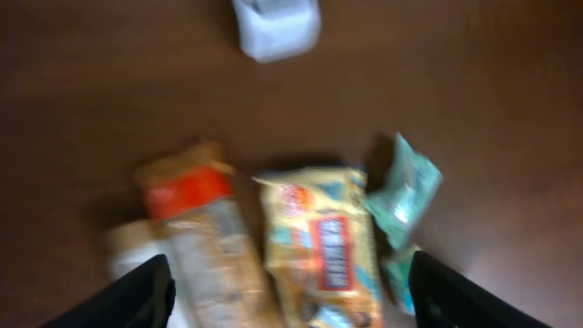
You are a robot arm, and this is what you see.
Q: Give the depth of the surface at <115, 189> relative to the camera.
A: around 0.334 m
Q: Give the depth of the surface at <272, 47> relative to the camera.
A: around 0.375 m
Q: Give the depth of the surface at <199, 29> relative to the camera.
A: around 0.374 m
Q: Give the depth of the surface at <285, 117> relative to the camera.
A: around 0.386 m
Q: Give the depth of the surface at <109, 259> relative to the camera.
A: around 0.325 m
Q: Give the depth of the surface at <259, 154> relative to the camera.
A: around 0.374 m
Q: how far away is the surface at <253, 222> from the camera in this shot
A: around 0.363 m
